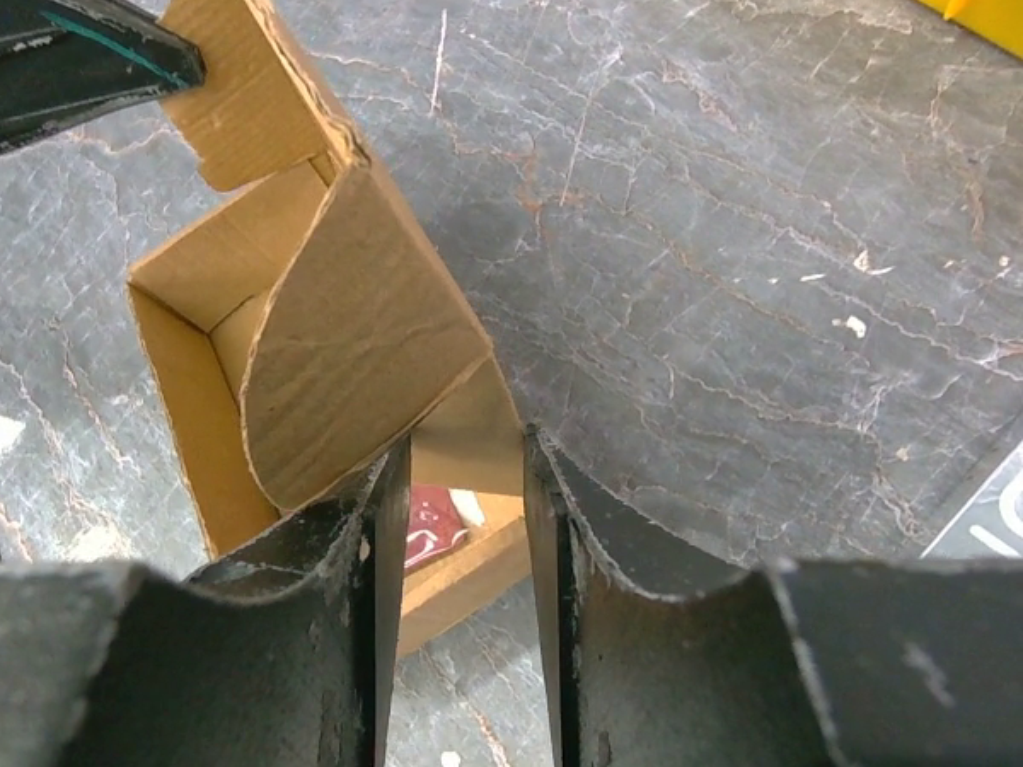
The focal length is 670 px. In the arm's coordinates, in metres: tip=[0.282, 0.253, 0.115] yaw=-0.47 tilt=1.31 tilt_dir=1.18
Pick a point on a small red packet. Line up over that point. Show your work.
Small red packet: at (437, 530)
Where the gripper would land: (464, 443)
Offset right in the picture: about -0.042 m
Offset up in the picture: about -0.001 m
Picture right, in the arm's axes = (cos(yaw), sin(yaw)) = (cos(-0.47), sin(-0.47)) = (0.892, -0.453)
Picture up, in the arm's axes = (-sin(yaw), cos(yaw)) = (0.453, 0.892)
Move = offset right * picture right + offset up * picture up = -0.042 * (0.892, -0.453) + (-0.001) * (0.453, 0.892) = (-0.038, 0.018) m
Target = tip + move = (0.282, 0.253) + (-0.038, 0.018) = (0.244, 0.271) m
Distance to move = sqrt((-0.038)^2 + 0.018^2) = 0.042 m
Lined up before the move (within 0.02 m)? 0.042 >= 0.02, so no
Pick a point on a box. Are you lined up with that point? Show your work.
Box: at (312, 334)
Where the gripper would land: (464, 443)
Offset right in the picture: about -0.012 m
Offset up in the picture: about 0.006 m
Picture right, in the arm's axes = (cos(yaw), sin(yaw)) = (cos(-0.47), sin(-0.47)) = (0.892, -0.453)
Picture up, in the arm's axes = (-sin(yaw), cos(yaw)) = (0.453, 0.892)
Move = offset right * picture right + offset up * picture up = -0.012 * (0.892, -0.453) + 0.006 * (0.453, 0.892) = (-0.008, 0.011) m
Target = tip + move = (0.282, 0.253) + (-0.008, 0.011) = (0.274, 0.264) m
Distance to move = sqrt((-0.008)^2 + 0.011^2) = 0.014 m
Lined up (within 0.02 m)? 0.014 < 0.02, so yes
